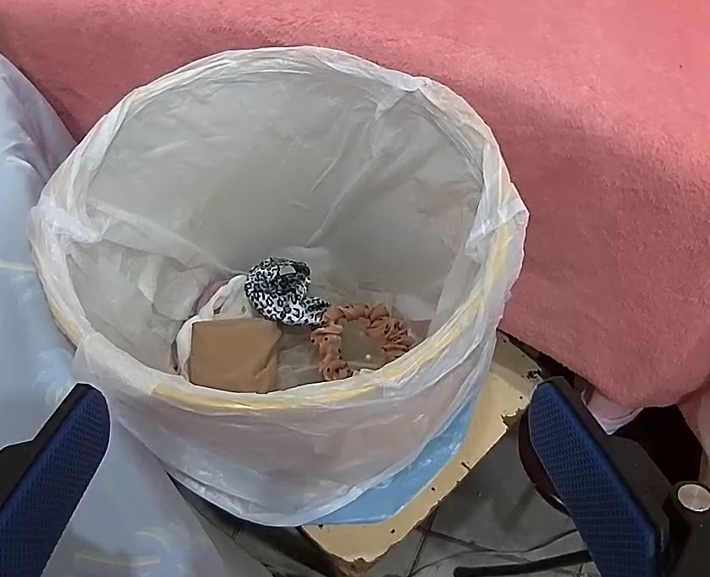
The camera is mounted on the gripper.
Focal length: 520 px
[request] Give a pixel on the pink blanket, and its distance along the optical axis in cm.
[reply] x=486, y=16, 31.1 centimeters
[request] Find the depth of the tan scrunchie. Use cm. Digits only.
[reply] 37.8
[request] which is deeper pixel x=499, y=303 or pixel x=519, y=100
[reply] pixel x=519, y=100
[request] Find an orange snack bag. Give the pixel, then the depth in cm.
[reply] Not visible
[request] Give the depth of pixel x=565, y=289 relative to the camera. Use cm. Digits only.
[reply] 35.2
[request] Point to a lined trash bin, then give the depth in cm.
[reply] x=282, y=219, 41.5 centimeters
